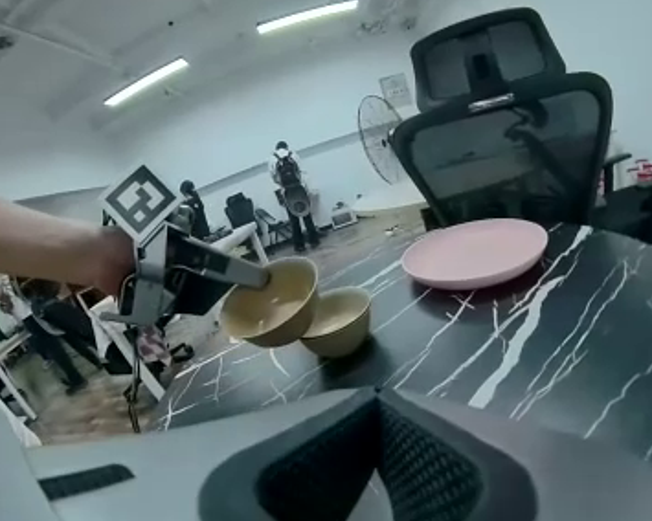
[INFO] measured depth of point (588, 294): 241 mm
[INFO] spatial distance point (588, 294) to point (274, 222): 4649 mm
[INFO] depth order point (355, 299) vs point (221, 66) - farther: Point (221, 66)
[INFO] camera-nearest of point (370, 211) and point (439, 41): Point (439, 41)
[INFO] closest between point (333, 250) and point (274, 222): Point (333, 250)
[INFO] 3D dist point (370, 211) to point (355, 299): 806 mm
